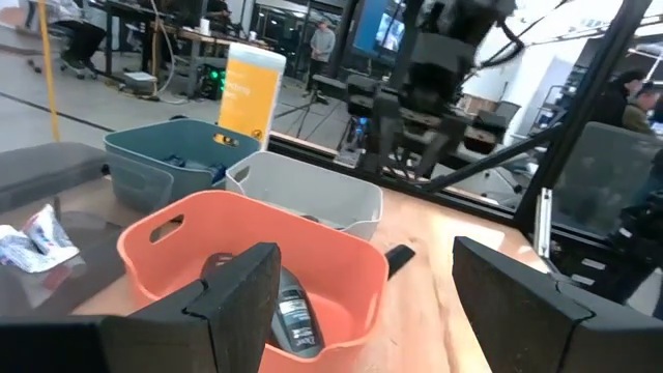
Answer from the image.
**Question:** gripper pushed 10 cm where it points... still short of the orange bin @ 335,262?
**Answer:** Yes

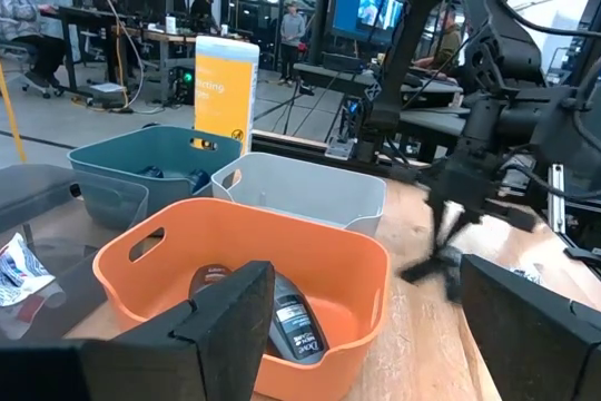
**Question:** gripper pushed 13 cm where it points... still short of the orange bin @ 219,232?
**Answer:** Yes

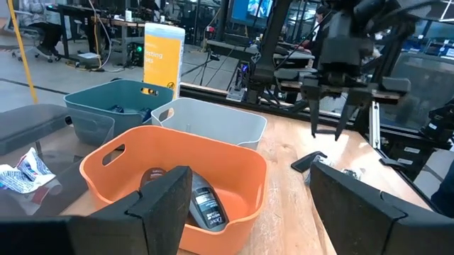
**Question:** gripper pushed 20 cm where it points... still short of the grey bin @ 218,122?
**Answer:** Yes

